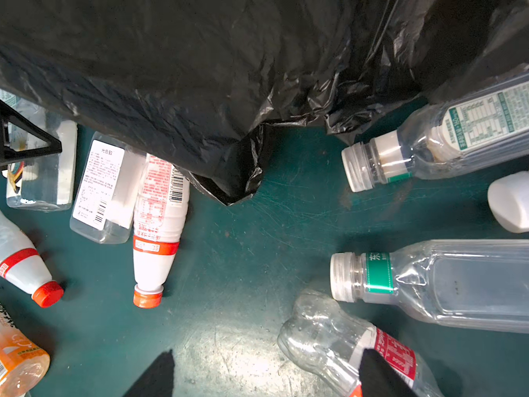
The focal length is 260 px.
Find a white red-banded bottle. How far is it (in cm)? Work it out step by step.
Location: (161, 206)
Endpoints: (134, 228), (179, 239)
Size in pixels = sqrt((179 - 134)**2 + (239 - 228)**2) = 46 px
Actual size ~ 4.7 cm
Depth = focal length * actual size / size in pixels = 260 * 4.7 / 46 = 26.6 cm
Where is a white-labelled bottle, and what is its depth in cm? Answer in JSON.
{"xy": [0, 245], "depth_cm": 34.9}
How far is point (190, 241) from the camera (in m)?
0.314
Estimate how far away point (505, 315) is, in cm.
17.2
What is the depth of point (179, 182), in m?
0.279
